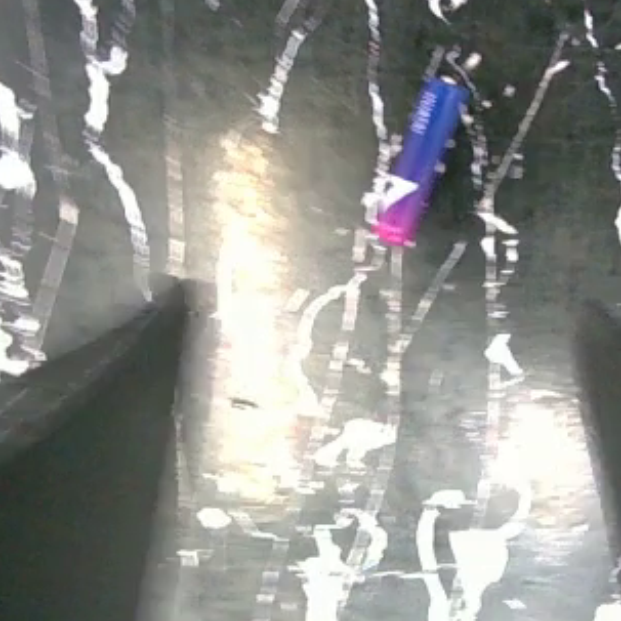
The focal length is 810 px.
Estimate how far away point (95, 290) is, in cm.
23.2
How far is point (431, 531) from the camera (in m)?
0.23
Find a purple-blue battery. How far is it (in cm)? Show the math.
Location: (402, 197)
Opposite edges: (387, 240), (448, 81)
Apparent size = √((448 - 387)² + (240 - 81)²) = 170 px
True size ≈ 4.3 cm
Distance = focal length · true size / apparent size = 810 · 4.3 / 170 = 20.5 cm
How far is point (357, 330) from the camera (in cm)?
22.1
